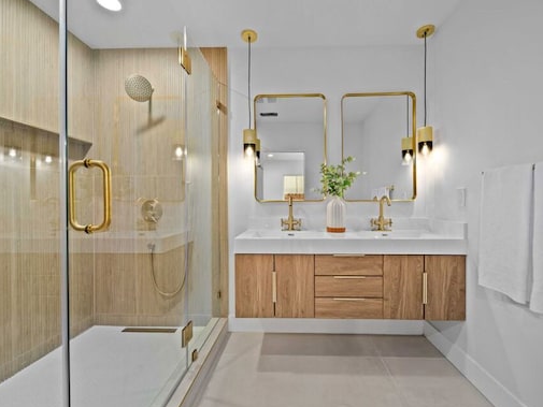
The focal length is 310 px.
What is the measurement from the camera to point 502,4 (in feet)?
5.12

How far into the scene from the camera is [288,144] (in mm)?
2552

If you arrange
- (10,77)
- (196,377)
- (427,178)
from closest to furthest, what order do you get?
(10,77), (196,377), (427,178)

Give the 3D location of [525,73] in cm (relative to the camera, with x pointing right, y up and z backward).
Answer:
(120, 61, -140)

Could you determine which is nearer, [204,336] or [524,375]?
[524,375]

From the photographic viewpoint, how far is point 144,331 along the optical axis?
1382 millimetres

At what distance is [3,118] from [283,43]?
2.02 metres

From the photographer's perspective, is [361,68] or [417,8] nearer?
[417,8]

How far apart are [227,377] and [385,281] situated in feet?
3.69

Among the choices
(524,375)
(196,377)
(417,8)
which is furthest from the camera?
(417,8)

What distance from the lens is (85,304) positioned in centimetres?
110

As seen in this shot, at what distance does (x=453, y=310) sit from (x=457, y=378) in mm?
407

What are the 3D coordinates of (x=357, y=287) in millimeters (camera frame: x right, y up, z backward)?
(527, -511, -1833)

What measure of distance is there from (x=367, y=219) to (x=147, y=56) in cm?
188

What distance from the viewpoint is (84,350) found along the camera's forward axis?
109 cm

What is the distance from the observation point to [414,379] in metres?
1.79

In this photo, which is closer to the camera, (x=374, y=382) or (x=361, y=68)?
(x=374, y=382)

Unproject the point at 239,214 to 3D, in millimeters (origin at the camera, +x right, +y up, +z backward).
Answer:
(-261, -91, -2572)

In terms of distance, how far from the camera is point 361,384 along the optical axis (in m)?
1.75

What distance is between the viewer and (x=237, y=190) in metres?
2.57

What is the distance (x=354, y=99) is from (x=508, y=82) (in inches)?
44.9

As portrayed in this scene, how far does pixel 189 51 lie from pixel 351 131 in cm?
134

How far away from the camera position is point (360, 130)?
98.5 inches
